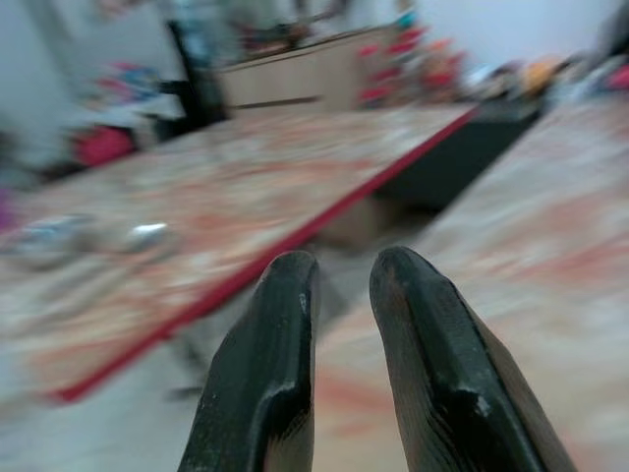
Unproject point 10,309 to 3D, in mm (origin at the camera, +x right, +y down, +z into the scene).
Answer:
(-335, 77, 428)

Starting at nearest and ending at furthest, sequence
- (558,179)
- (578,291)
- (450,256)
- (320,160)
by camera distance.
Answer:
(578,291) → (450,256) → (558,179) → (320,160)

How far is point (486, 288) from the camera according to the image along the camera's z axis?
0.915 feet

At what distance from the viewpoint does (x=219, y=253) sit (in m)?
0.457

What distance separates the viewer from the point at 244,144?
93.5 centimetres

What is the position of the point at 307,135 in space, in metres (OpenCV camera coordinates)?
(-0.027, -0.232, 0.897)

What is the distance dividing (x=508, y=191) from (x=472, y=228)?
0.262 feet

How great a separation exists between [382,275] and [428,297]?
20mm

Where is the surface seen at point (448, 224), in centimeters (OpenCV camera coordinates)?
(11.8, -1.2, 36.4)

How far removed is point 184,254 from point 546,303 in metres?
0.374

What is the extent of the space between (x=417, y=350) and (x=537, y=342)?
202mm

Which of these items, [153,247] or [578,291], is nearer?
[578,291]

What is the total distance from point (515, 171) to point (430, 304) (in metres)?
0.418

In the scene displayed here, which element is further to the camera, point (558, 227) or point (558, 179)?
point (558, 179)

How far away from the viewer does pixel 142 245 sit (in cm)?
50.0

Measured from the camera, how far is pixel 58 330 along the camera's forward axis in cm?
37.5

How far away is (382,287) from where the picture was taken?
0.299 feet

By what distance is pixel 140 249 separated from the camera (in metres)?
0.494

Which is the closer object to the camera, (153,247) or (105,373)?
(105,373)

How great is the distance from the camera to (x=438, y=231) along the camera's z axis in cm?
35.7

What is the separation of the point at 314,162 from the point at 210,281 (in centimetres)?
42.7

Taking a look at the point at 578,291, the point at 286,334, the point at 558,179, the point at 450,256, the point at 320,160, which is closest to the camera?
the point at 286,334

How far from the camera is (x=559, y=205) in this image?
353mm
